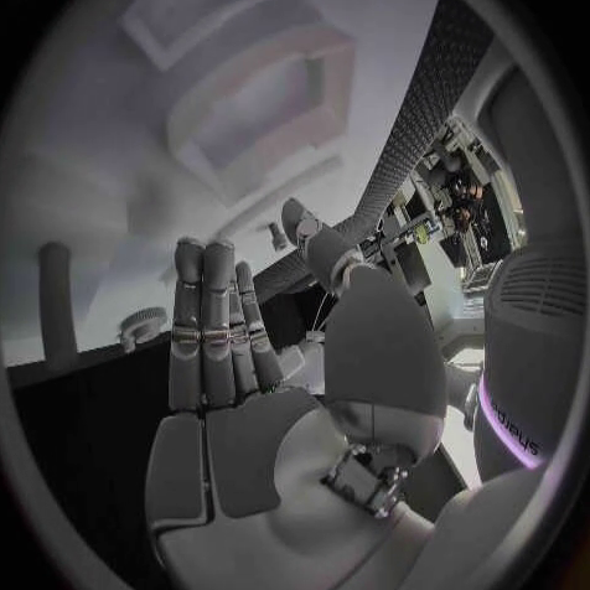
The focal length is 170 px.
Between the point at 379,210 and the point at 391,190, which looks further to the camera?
the point at 379,210

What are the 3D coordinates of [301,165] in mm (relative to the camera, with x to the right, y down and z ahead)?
(5, -71, 100)

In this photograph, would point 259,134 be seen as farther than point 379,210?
No

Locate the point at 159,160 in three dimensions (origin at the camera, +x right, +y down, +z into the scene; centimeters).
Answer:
(-5.7, -4.5, 4.6)

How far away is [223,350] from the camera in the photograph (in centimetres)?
8.1

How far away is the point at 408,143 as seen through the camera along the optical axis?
131 millimetres

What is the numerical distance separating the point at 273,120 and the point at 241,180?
35 millimetres

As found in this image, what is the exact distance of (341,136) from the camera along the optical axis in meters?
0.089

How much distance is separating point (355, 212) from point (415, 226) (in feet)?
3.794

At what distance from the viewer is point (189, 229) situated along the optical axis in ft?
0.313

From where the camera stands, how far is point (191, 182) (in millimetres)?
68

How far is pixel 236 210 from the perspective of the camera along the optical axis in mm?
109

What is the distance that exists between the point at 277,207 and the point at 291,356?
1.025ft

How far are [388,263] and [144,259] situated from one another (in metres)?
1.322

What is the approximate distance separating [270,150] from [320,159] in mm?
43

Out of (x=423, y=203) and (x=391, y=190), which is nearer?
(x=391, y=190)

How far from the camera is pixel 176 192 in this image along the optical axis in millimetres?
66

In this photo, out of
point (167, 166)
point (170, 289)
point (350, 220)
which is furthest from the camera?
point (350, 220)

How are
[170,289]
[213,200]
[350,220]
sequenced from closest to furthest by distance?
[213,200]
[170,289]
[350,220]

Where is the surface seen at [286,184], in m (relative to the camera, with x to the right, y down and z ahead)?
(-0.006, -0.065, 0.110)

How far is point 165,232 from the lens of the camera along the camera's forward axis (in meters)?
0.082

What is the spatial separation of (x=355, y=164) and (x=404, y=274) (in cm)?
125.3

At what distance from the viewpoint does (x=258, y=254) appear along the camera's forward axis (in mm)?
203
